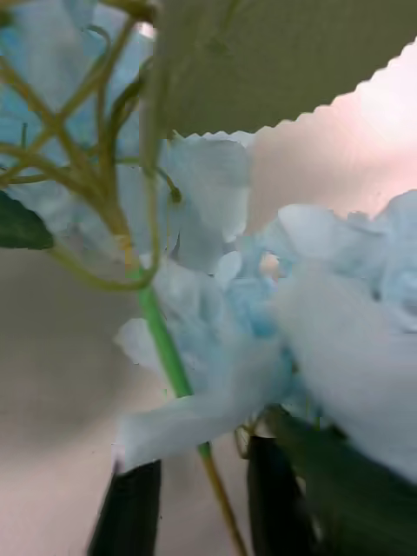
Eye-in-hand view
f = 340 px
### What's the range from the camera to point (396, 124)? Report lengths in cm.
Close to 17.9 centimetres.

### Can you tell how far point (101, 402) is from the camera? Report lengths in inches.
Around 4.8 inches.

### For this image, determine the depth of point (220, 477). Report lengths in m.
Around 0.129 metres.

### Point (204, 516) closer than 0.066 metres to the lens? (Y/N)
N

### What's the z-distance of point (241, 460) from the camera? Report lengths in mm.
Point (241, 460) sits about 136 millimetres away.

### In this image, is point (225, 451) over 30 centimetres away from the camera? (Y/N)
N

